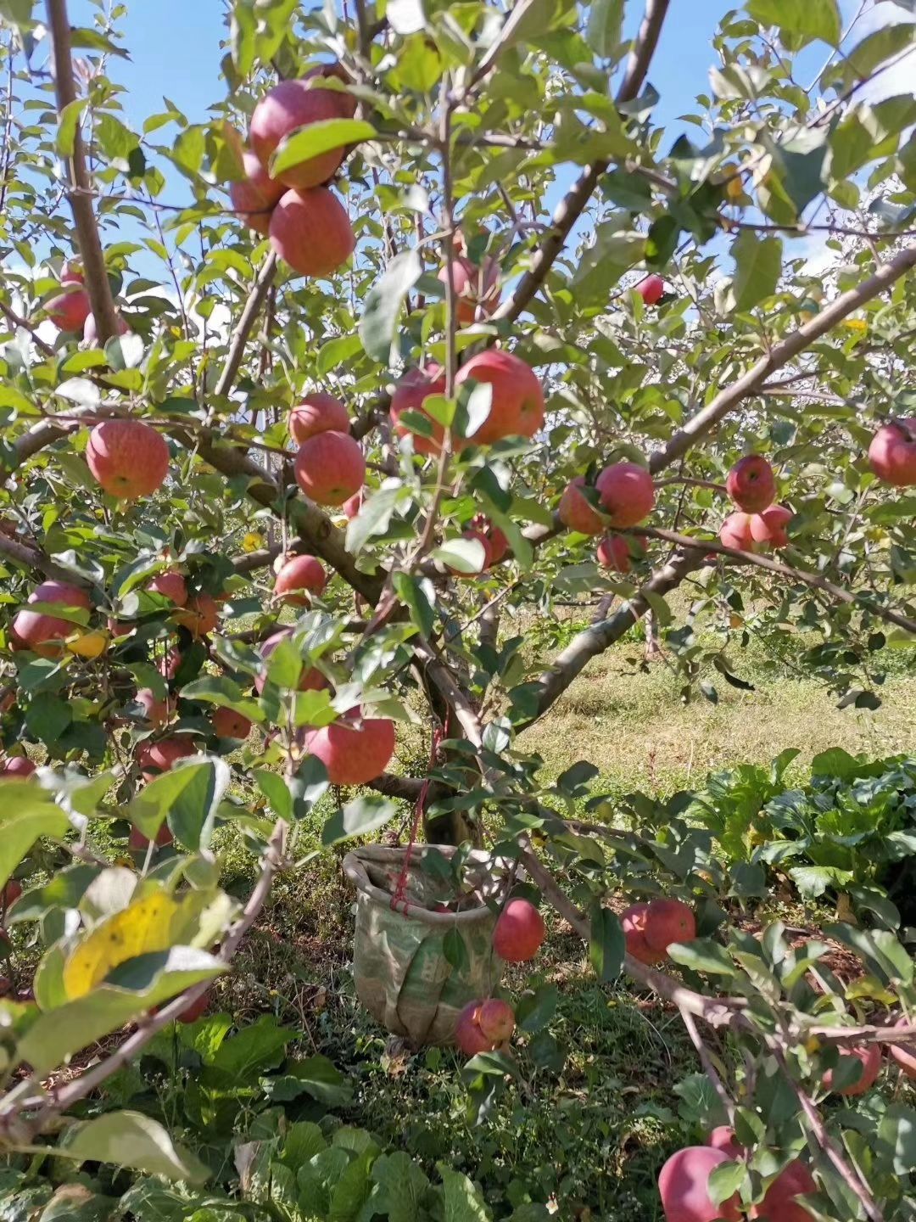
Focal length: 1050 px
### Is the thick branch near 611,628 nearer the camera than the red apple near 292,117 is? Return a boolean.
False

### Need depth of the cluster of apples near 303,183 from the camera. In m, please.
Approx. 0.831 m.

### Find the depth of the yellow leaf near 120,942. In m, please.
Approx. 0.517 m.

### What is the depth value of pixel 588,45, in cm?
Approx. 76.6 cm.

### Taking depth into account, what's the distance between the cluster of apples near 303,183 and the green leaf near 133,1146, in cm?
Approx. 67.9 cm.

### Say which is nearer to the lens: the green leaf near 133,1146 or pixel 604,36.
The green leaf near 133,1146.

